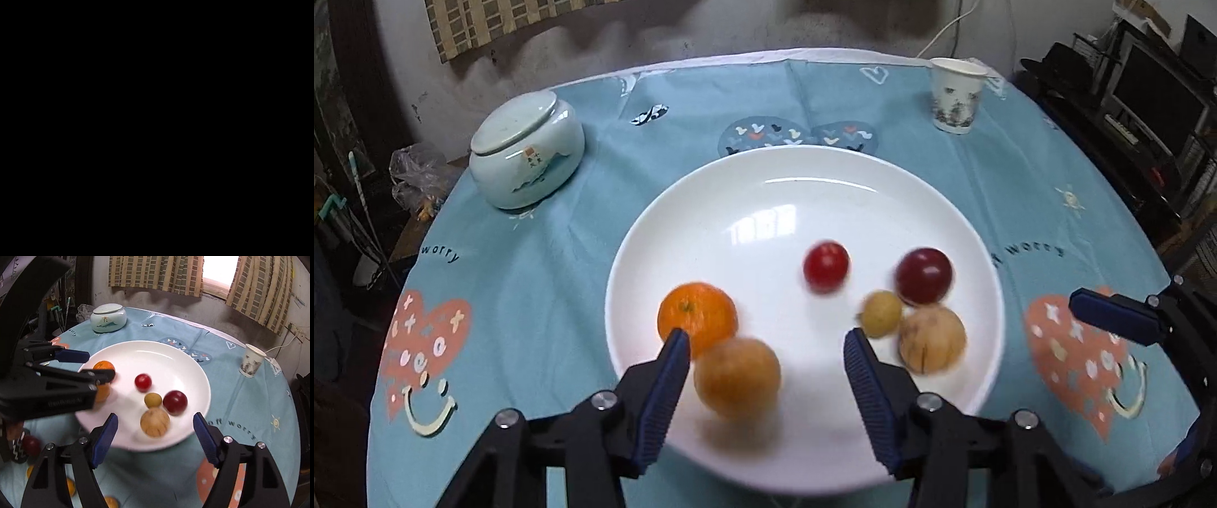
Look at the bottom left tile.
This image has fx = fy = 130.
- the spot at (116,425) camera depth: 4.3 in
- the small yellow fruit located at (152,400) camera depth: 7.7 in
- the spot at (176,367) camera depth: 10.8 in
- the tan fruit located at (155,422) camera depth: 6.3 in
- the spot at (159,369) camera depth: 10.8 in
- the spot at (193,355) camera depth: 13.2 in
